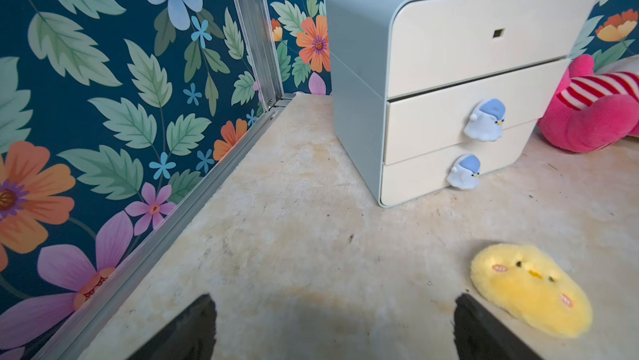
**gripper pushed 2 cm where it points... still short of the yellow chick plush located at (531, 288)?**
Yes

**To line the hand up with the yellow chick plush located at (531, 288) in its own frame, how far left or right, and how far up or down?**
Right by 12.2 cm, then down by 4.9 cm

